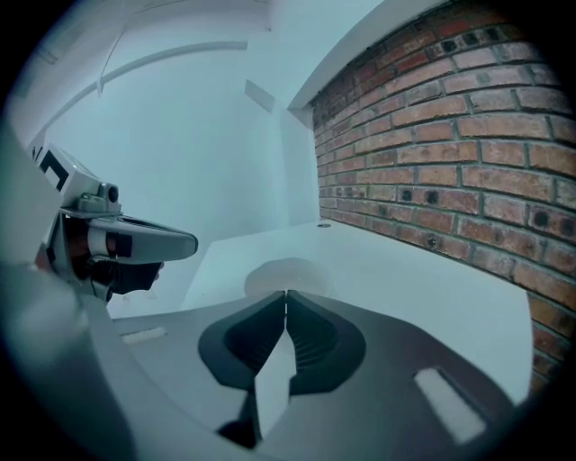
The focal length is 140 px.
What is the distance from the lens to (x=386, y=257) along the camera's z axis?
0.29m

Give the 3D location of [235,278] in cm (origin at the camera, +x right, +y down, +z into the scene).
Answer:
(-12.0, 11.2, 28.3)

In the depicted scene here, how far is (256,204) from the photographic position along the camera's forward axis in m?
0.79

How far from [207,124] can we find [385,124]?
0.87 metres

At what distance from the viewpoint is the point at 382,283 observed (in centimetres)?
21.7

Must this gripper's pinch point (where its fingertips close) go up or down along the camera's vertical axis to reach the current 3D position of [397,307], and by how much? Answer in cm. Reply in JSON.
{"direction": "down", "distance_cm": 6.8}

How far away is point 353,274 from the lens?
0.26 metres

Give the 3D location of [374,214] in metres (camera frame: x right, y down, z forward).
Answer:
(0.306, -0.049, 0.438)

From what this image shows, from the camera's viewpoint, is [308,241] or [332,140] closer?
[308,241]

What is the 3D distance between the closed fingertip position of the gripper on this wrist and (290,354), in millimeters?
100

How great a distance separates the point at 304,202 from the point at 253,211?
307 mm

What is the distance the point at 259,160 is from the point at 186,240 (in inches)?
29.50

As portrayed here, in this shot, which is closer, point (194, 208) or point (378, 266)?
point (378, 266)

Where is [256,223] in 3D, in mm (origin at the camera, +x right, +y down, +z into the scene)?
(-195, -30, 817)

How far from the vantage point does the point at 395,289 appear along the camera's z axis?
0.635 ft

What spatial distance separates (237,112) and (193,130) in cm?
27.9

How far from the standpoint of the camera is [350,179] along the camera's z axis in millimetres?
515

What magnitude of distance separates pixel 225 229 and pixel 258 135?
0.59 m

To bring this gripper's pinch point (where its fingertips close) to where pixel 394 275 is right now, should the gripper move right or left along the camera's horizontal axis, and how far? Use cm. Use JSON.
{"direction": "right", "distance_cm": 22.2}

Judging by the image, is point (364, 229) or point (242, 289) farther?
point (364, 229)

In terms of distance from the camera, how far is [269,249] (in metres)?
0.42

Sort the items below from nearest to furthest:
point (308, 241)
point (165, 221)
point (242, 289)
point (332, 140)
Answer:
1. point (242, 289)
2. point (308, 241)
3. point (332, 140)
4. point (165, 221)

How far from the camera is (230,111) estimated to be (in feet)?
2.04

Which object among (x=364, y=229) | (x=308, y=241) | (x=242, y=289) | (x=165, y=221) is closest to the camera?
(x=242, y=289)

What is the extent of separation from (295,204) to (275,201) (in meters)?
0.14

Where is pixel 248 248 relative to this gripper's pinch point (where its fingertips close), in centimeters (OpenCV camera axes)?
(-12.5, 1.4, 33.0)

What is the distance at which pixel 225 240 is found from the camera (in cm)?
53.8
